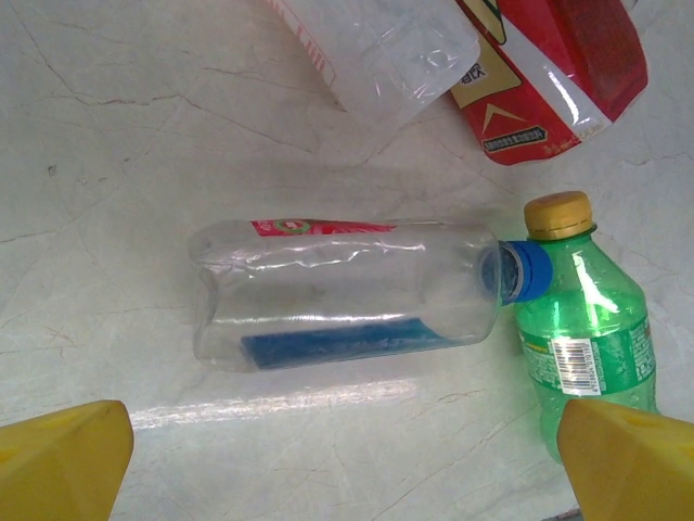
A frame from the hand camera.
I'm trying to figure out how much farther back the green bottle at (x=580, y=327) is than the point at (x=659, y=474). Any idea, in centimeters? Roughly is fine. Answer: About 14 cm.
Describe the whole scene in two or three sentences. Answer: A clear plastic bottle with a blue cap lies on its side on a pale, marble-like surface, next to a green plastic bottle with a yellow cap. Above them are a crumpled translucent plastic item and a shiny red package. Two yellow gripper fingers reach in from the lower left and lower right.
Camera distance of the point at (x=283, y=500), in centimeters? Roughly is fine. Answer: About 20 cm.
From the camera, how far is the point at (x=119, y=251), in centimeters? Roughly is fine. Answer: About 17 cm.
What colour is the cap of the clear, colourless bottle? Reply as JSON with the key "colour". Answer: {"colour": "blue"}
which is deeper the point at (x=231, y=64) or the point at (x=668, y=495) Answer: The point at (x=231, y=64).
